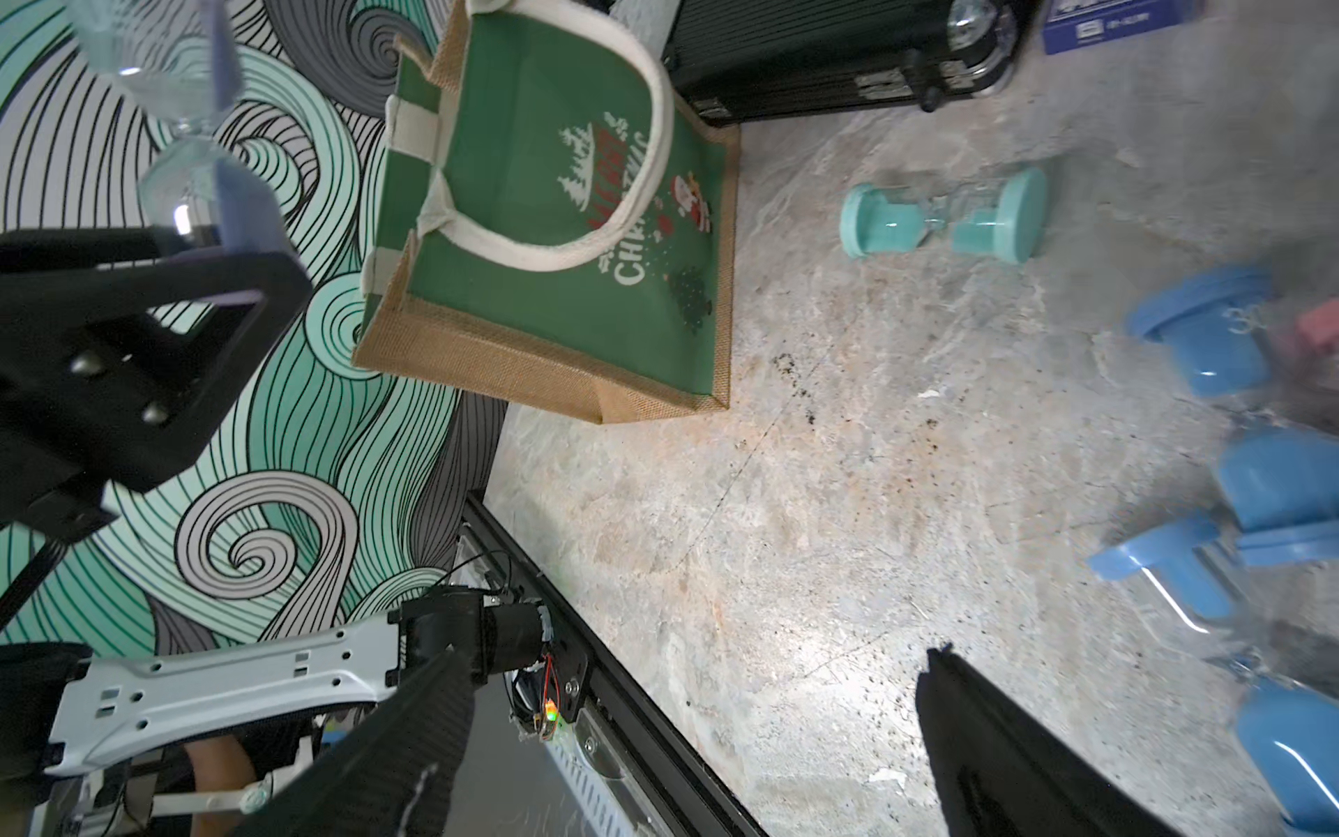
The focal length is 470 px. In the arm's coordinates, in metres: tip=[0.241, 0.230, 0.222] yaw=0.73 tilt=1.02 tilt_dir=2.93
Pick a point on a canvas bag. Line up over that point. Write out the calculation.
Canvas bag: pixel (551, 263)
Spot straight below the gripper: (977, 613)
Offset right in the image ≈ -0.131 m
Offset up in the image ≈ 0.167 m
Image right, in the arm's axes = (cos(yaw), sin(yaw)) = (cos(0.73), sin(0.73)) = (0.745, 0.667)
Image up, in the arm's axes = (-sin(yaw), cos(yaw)) = (-0.667, 0.745)
Move = offset right * image right + offset up * image up = -0.131 * (0.745, 0.667) + 0.167 * (-0.667, 0.745) = (-0.209, 0.037) m
New position = tip + move = (0.241, 0.230) + (-0.209, 0.037) = (0.032, 0.267) m
Length of the move = sqrt((-0.209)^2 + 0.037^2) = 0.212 m
Lined up before moving (within 0.02 m)? 0.212 >= 0.02, so no
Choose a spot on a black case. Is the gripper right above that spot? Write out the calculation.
Black case: pixel (760, 59)
Spot straight below the gripper: (977, 613)
Offset right in the image ≈ -0.069 m
Offset up in the image ≈ 0.358 m
Image right, in the arm's axes = (cos(yaw), sin(yaw)) = (cos(0.73), sin(0.73)) = (0.745, 0.667)
Image up, in the arm's axes = (-sin(yaw), cos(yaw)) = (-0.667, 0.745)
Move = offset right * image right + offset up * image up = -0.069 * (0.745, 0.667) + 0.358 * (-0.667, 0.745) = (-0.290, 0.221) m
New position = tip + move = (0.241, 0.230) + (-0.290, 0.221) = (-0.049, 0.451) m
Length of the move = sqrt((-0.290)^2 + 0.221^2) = 0.365 m
Lined up (within 0.02 m)? 0.365 >= 0.02, so no
